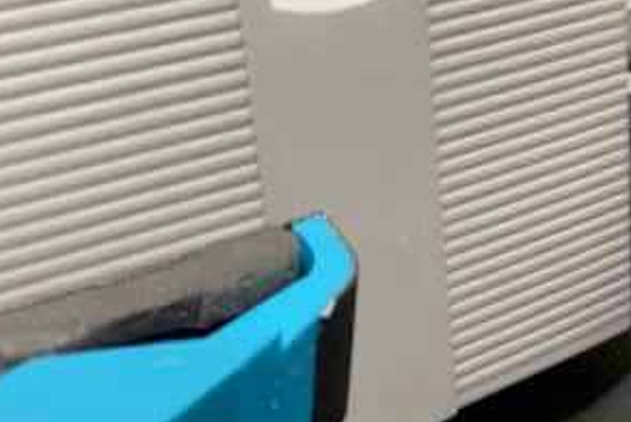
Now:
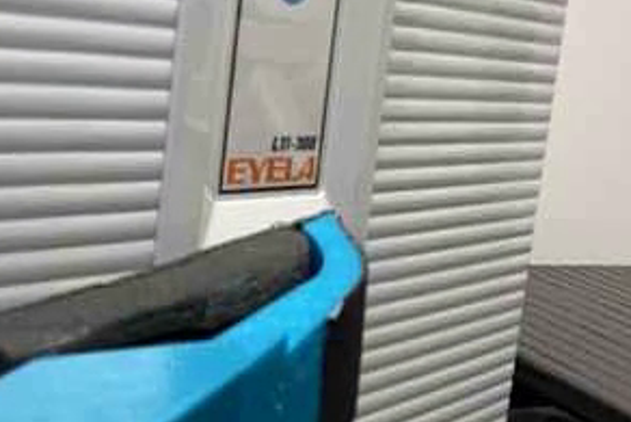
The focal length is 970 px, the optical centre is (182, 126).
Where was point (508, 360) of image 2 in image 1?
[617, 49]
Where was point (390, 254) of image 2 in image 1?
out of view
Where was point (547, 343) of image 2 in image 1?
out of view
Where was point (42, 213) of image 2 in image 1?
out of view
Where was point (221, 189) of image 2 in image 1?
out of view
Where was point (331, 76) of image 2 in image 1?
out of view
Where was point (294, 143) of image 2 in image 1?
out of view
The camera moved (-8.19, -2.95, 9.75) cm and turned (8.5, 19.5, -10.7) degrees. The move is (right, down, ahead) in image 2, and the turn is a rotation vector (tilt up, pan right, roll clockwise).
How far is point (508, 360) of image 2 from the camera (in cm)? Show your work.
In image 1: (617, 49)
Lens distortion: small
Without the rotation = (617, 49) rotated by (-8.5, -19.5, 10.7) degrees = (256, 240)
Shift in x = 256 - 508 = -252 px
Pixels from centre = 256 - 182 = 74 px
Depth = (focal length * move right - pixels from centre * move ahead) / shift = (970 * (-8.19) - 74 * 9.75) / (-252) = (-7944.3 - 721.5) / (-252) = -8665.8 / (-252) = 34.4 cm
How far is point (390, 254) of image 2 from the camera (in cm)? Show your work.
In image 1: out of view, so can't triangulate
Depth by eye ≈ 28.1 cm
